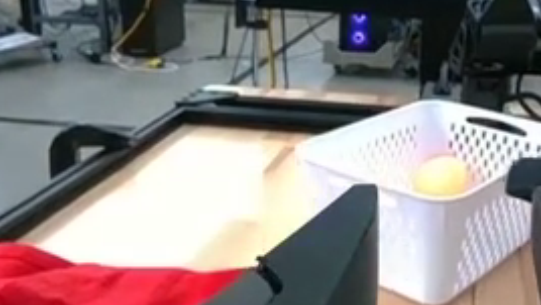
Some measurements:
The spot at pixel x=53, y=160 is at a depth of 70.0 centimeters.
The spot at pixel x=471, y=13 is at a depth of 67.4 centimeters.
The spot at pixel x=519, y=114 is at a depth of 72.6 centimeters.
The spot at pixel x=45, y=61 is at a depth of 414.5 centimeters.
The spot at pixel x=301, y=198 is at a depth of 60.9 centimeters.
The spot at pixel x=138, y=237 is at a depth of 56.0 centimeters.
